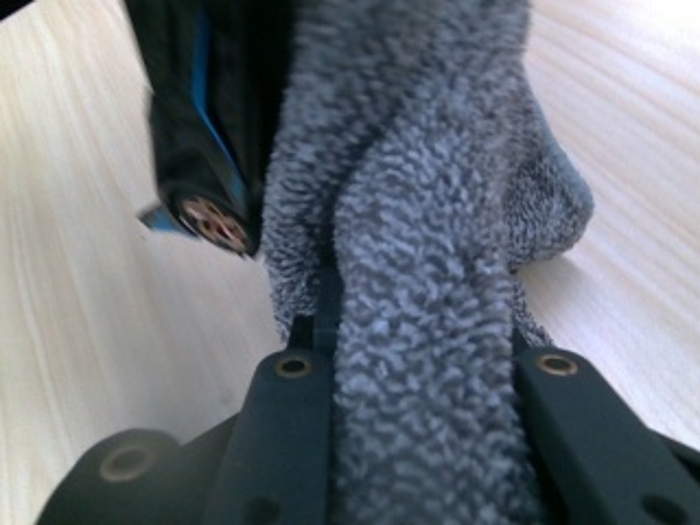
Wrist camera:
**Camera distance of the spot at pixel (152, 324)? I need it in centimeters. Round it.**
The camera is 20 cm from the spot at pixel (152, 324).

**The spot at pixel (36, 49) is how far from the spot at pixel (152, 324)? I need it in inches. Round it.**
About 11 in, straight-line.

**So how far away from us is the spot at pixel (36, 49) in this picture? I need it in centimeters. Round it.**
Maybe 35 cm.

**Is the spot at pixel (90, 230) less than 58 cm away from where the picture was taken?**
Yes.

